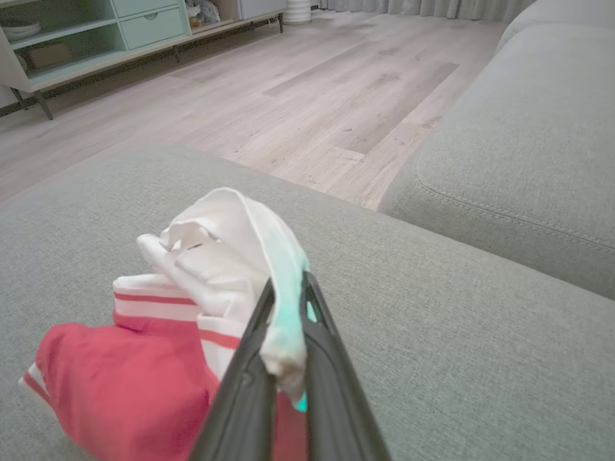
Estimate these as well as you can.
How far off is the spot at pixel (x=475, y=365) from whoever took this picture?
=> 7.4 inches
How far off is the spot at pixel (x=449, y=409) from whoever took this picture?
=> 6.5 inches
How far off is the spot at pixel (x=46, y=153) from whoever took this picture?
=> 50.8 inches
